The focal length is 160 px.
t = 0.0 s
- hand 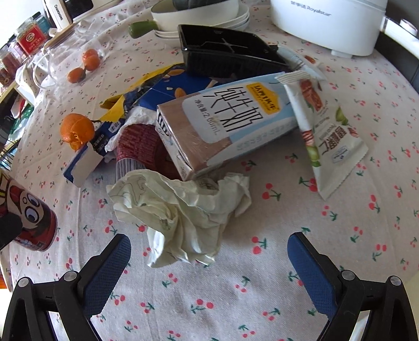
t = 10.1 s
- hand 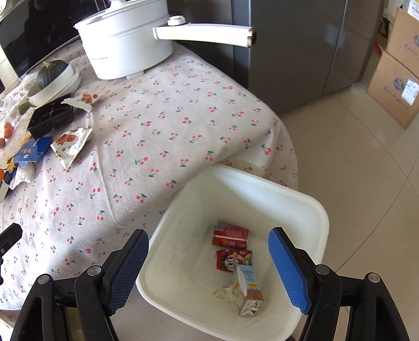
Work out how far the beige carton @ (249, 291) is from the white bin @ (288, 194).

~7.7 inches

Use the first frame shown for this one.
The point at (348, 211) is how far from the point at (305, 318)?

3.6 inches or so.

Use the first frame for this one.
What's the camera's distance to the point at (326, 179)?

That's 5.5 inches.

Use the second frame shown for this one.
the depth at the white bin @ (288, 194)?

Close to 10.4 inches.

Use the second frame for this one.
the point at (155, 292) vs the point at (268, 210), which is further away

The point at (268, 210) sits farther back.

